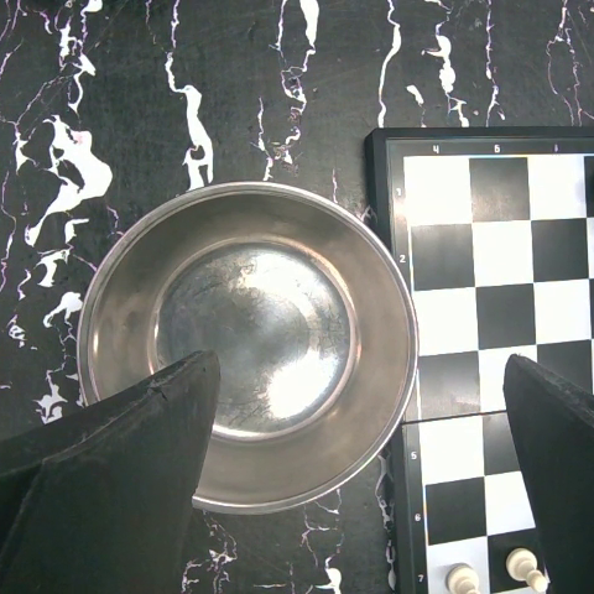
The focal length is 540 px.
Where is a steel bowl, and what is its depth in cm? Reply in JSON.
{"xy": [251, 275], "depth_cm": 25.5}
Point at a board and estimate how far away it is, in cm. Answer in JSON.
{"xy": [491, 222], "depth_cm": 26.6}
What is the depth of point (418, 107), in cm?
27.3
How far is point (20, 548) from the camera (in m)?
0.065
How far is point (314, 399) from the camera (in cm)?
26.4
